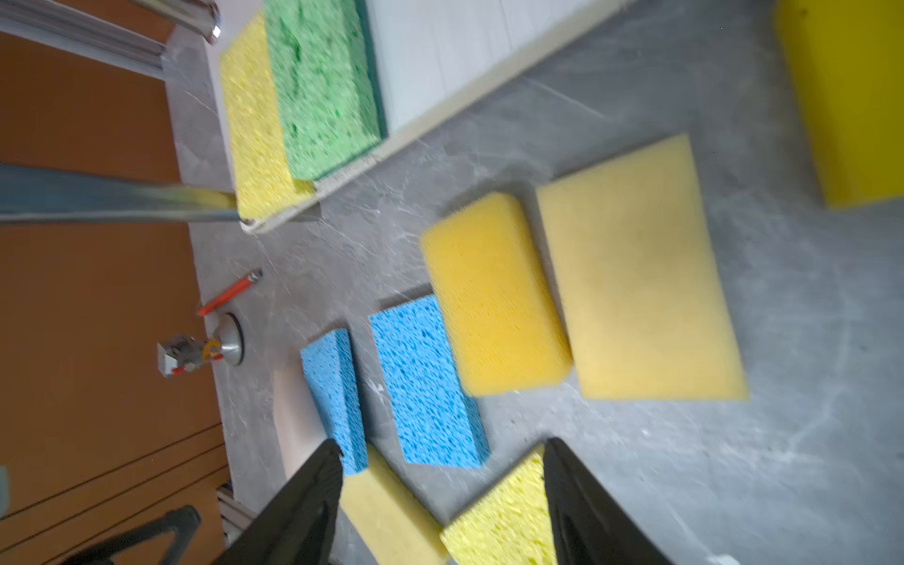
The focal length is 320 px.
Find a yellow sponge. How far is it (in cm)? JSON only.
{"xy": [493, 293], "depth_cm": 19.5}
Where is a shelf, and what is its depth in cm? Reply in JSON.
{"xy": [440, 48], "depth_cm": 15.5}
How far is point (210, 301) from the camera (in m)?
0.477
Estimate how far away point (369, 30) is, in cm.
17.9
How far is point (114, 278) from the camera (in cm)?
48.2
